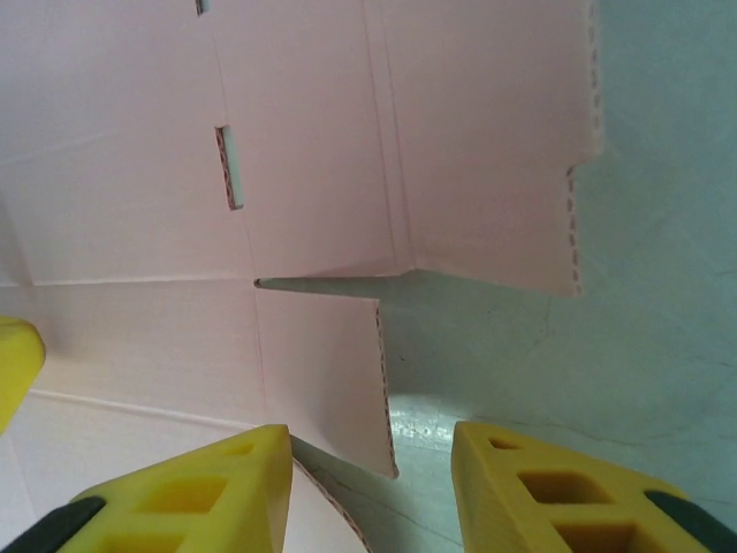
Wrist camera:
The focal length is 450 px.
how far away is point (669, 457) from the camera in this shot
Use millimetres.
81
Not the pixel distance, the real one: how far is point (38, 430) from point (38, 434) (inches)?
0.1
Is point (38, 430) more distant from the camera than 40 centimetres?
No
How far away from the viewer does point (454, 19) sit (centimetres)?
8.2
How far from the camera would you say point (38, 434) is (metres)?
0.185
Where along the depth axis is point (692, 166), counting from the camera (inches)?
2.8
